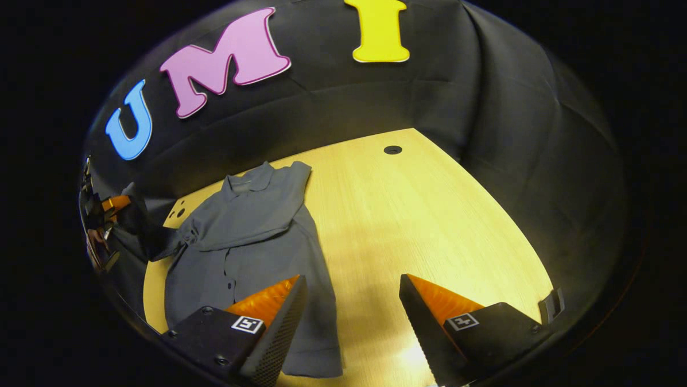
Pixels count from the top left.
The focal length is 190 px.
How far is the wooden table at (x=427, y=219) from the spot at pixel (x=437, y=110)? 0.484 m
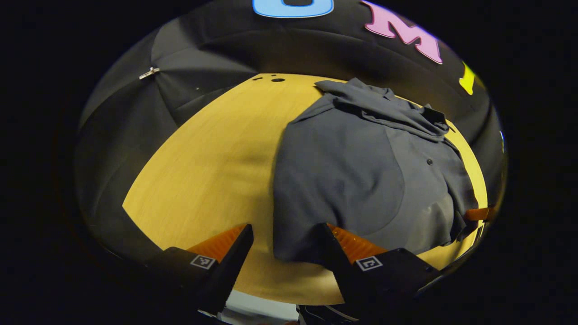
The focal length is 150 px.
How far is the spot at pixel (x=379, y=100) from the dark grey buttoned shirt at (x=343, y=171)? 0.272 m
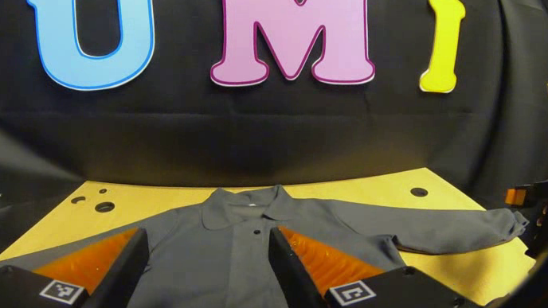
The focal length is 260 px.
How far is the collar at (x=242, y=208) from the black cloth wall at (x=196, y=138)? 0.212 m
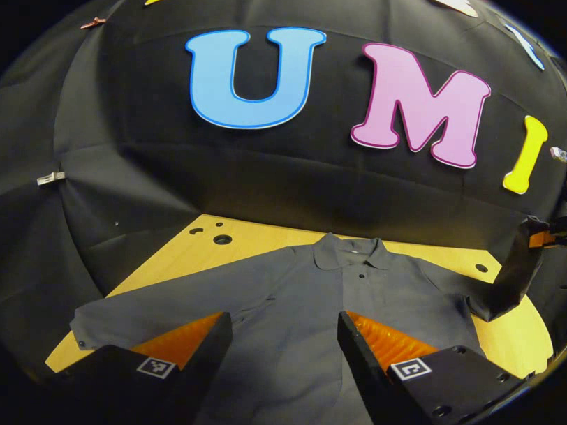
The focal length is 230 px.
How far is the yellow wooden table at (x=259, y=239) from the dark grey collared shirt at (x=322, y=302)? 0.290 m
